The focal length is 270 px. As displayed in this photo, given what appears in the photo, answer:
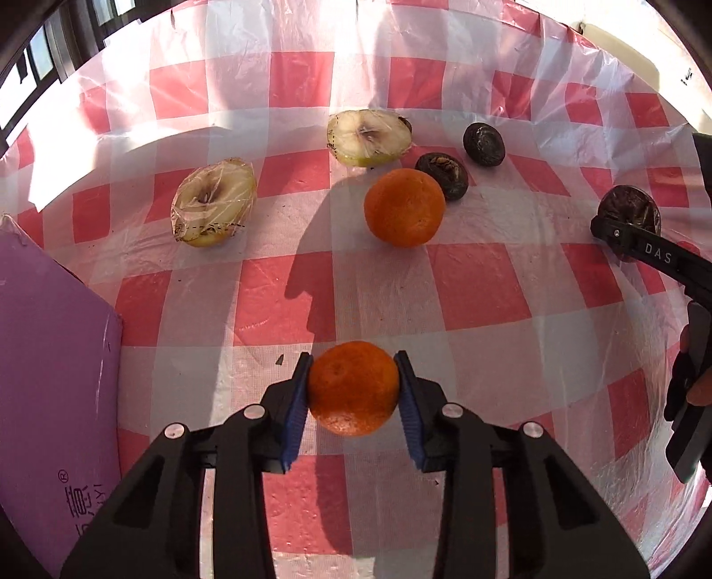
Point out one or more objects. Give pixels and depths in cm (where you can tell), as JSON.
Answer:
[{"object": "purple box", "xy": [53, 379]}, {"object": "bench", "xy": [480, 284], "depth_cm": 15.0}, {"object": "small round orange mandarin", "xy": [353, 389], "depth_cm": 9.4}]

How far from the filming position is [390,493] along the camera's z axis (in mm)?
102

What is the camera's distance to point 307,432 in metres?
0.12

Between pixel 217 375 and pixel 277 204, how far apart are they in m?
0.12

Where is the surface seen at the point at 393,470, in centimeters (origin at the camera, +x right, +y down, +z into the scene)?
(1.8, 8.1, 10.7)

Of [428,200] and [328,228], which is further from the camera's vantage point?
[328,228]

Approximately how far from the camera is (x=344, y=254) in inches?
6.36

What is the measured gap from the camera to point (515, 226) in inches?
6.76

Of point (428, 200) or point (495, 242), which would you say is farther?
point (495, 242)

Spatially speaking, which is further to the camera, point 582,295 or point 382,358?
point 582,295

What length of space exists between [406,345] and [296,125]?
21.3cm

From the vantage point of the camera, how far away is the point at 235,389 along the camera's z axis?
126 millimetres

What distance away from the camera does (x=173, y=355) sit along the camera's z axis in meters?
0.13

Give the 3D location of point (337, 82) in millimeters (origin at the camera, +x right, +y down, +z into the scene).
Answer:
(-15, -186, 190)

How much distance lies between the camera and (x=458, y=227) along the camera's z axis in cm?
17.0

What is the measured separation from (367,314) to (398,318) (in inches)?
0.64

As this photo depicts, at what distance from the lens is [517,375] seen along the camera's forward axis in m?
0.12

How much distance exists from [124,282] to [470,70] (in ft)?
1.18
